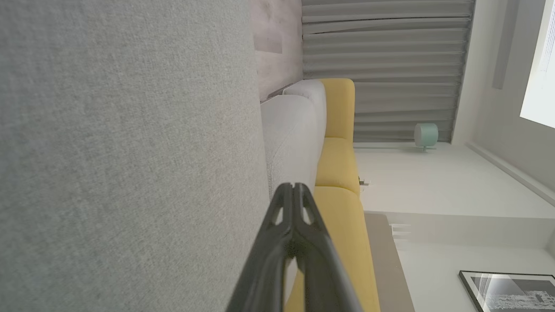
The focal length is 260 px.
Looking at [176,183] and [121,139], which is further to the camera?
[176,183]

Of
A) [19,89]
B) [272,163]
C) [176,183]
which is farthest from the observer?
[272,163]

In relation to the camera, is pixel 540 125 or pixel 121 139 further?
pixel 540 125

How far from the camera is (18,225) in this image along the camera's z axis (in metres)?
0.094

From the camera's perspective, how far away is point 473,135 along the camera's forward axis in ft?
10.347

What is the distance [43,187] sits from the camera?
10.3cm

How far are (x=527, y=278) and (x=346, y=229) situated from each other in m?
1.320

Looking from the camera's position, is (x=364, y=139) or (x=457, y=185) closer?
(x=457, y=185)

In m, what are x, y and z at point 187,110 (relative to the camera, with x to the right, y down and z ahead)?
(-0.067, -0.034, 0.199)

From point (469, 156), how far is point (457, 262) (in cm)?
169.3

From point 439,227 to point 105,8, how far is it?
2.206m

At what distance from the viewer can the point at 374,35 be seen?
3115 millimetres

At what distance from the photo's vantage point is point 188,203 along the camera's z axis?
0.196 m

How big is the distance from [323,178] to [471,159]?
2.091m

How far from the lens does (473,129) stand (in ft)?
10.359

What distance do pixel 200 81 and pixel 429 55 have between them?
3.606 m

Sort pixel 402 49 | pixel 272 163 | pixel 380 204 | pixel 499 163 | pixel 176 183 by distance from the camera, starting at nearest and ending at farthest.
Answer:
pixel 176 183 < pixel 272 163 < pixel 380 204 < pixel 499 163 < pixel 402 49

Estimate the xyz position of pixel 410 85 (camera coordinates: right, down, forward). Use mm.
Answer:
(1684, -894, 3211)

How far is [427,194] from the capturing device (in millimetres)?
2080

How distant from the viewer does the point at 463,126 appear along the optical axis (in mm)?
3171

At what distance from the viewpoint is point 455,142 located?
325.3 centimetres

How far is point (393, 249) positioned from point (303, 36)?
2.736 m

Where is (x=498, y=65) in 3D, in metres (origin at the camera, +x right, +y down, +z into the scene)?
(2.489, -1.028, 2.758)
